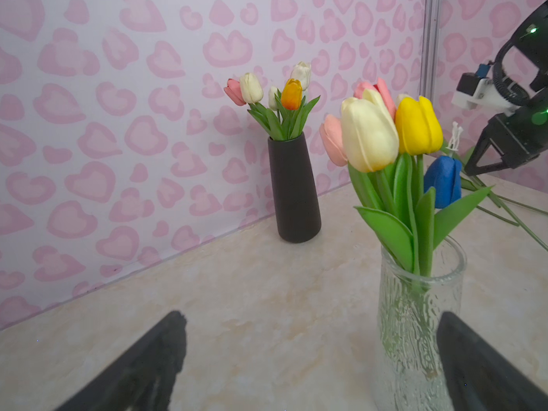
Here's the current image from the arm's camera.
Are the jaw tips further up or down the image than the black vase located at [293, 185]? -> Down
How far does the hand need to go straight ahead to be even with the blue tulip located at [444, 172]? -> Around 130 millimeters
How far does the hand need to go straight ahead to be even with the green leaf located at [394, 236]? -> Around 85 millimeters
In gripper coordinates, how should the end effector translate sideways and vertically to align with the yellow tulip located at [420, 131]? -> 87 millimeters to the right / 28 millimeters up
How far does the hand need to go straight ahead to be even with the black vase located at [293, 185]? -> Around 384 millimeters
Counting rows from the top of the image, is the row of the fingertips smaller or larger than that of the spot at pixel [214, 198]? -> Larger
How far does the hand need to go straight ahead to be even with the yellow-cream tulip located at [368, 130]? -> Around 82 millimeters
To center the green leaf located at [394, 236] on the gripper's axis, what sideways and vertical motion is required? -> 63 millimeters to the right / 30 millimeters down
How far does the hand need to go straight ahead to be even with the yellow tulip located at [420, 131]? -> Around 126 millimeters
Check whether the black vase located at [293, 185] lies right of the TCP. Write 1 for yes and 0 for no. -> 0
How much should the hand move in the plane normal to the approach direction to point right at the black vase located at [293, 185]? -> 23 millimeters to the left / 154 millimeters down
